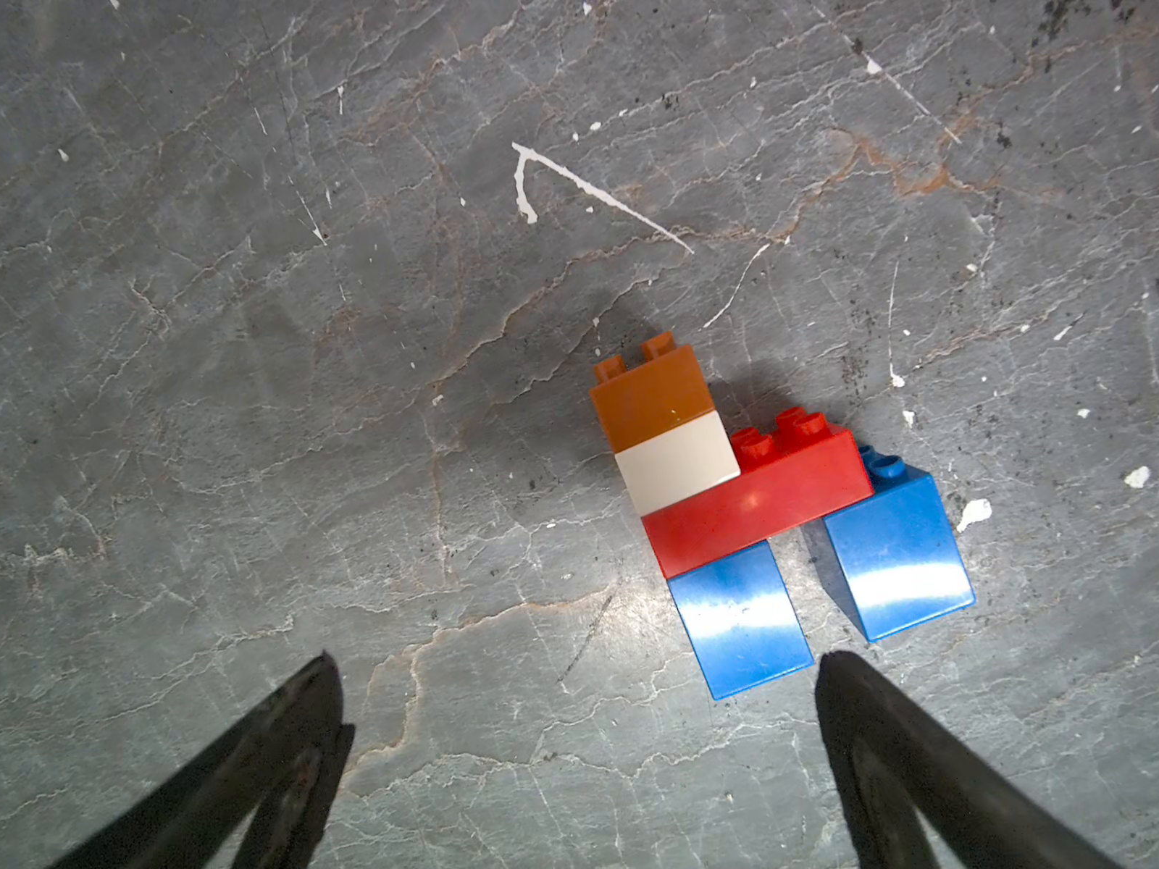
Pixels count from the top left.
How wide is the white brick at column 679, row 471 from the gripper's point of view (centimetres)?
1.9
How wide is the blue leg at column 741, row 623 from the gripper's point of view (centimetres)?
3.1
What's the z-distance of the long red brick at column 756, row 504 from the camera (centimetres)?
13.8
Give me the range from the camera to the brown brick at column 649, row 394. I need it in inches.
5.4
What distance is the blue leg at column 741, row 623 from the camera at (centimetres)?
14.2
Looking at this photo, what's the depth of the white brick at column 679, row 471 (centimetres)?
13.8
